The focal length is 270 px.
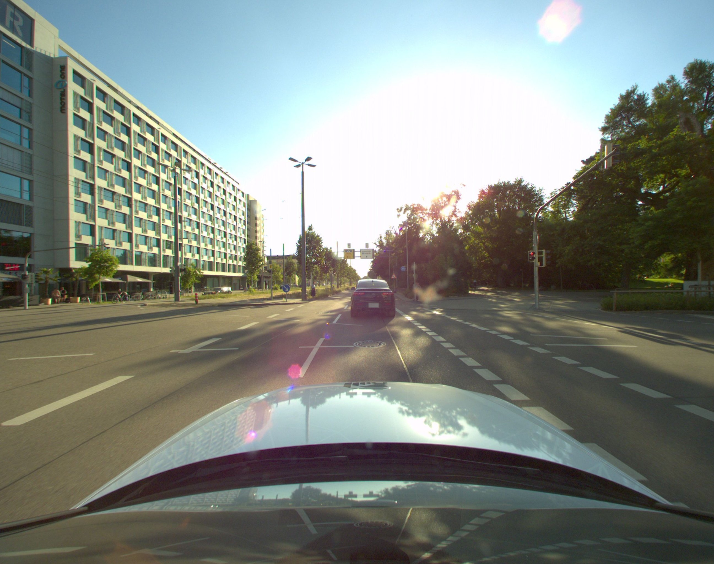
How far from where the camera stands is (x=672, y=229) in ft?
42.3

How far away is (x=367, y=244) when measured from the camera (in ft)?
147

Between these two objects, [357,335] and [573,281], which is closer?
[357,335]

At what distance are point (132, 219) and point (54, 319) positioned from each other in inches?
1572

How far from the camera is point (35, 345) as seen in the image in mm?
6704

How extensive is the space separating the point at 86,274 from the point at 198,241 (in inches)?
1212

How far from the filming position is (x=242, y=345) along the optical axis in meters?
6.45

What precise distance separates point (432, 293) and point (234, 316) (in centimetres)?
2040

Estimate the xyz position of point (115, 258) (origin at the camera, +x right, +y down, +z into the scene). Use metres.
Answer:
(-30.07, -2.62, 32.54)

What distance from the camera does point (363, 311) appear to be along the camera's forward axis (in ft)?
36.8

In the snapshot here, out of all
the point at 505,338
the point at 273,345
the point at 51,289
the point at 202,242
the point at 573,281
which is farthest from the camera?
the point at 202,242

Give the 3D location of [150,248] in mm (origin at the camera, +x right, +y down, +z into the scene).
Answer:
(-37164, -5464, 46916)

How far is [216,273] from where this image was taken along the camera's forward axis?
66879 millimetres

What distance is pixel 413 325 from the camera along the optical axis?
915cm

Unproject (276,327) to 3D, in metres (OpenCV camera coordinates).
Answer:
(-2.97, 1.59, 9.26)

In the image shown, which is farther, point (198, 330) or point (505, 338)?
point (198, 330)

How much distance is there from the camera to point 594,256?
62.8 feet

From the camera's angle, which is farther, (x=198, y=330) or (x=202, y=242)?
(x=202, y=242)

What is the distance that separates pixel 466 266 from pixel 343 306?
18.9 meters

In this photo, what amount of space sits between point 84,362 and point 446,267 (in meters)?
26.1

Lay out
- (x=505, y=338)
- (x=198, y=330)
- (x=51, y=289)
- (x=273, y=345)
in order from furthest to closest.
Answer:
(x=51, y=289) > (x=198, y=330) > (x=505, y=338) > (x=273, y=345)

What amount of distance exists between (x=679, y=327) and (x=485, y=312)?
621 centimetres

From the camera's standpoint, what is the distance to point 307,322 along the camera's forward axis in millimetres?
10376
